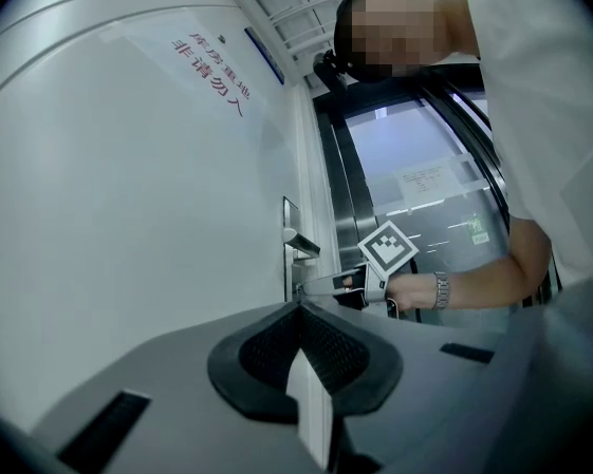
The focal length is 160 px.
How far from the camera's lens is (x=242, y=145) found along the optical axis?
0.248 metres

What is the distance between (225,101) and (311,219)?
1.060ft

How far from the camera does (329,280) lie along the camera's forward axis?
26.0cm

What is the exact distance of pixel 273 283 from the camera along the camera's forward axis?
0.268 m

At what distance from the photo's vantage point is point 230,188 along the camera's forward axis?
214 millimetres

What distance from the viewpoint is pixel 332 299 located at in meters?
0.254

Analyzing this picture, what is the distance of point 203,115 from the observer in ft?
0.565

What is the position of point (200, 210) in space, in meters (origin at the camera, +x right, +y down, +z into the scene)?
(-0.111, -0.029, 0.165)

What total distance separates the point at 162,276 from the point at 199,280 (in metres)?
0.040

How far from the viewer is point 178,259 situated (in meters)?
0.135

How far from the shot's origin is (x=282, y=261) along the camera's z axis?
0.307m

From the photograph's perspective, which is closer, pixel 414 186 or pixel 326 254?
pixel 326 254

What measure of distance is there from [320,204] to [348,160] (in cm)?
61.3

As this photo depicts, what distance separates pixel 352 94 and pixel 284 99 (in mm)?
932

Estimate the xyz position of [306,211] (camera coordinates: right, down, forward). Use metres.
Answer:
(0.026, -0.069, 0.426)

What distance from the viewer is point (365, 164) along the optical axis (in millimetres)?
840

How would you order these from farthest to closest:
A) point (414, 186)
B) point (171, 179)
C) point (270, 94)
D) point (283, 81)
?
point (414, 186) → point (283, 81) → point (270, 94) → point (171, 179)

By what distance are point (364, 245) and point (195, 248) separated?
223 millimetres

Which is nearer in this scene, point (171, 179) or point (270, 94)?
point (171, 179)

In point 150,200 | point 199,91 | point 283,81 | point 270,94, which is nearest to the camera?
point 150,200

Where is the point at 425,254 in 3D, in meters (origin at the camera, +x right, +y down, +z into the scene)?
(0.569, 0.088, 0.596)

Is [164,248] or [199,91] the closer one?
[164,248]

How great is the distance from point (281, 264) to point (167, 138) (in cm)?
26.3
